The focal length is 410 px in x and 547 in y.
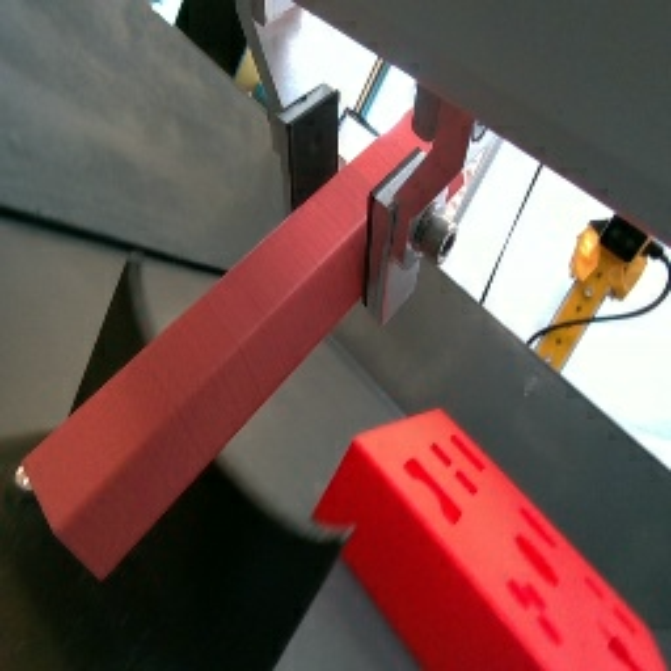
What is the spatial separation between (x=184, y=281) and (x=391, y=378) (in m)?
0.285

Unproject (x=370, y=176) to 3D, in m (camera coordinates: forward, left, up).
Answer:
(0.133, -0.014, 0.039)

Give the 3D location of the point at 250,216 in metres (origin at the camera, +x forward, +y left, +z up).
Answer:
(0.536, 0.102, 0.117)

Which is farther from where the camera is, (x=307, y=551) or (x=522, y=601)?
(x=522, y=601)

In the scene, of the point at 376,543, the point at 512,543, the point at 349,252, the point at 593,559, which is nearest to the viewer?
the point at 349,252

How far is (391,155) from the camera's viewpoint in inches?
5.41

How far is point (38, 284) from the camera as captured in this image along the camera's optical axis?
252 mm

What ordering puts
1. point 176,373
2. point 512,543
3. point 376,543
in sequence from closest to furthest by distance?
point 176,373 → point 376,543 → point 512,543

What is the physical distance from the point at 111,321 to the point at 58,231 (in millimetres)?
195

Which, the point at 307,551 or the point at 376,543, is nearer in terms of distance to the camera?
the point at 307,551

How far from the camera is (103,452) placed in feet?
0.310

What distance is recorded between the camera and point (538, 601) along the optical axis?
0.826 ft

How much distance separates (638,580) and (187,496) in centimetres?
50.5

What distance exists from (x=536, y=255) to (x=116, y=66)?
2.116 feet

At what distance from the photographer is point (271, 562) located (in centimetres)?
13.1

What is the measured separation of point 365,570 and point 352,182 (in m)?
0.181

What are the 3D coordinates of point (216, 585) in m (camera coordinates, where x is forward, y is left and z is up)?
(0.140, 0.039, -0.065)

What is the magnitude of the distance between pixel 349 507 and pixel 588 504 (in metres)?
0.358

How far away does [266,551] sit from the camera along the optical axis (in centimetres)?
13.2

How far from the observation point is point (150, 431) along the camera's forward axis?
0.316 feet

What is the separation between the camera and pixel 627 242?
1.632 feet

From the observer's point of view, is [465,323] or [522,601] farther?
[465,323]

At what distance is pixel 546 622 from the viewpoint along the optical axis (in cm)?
23.8
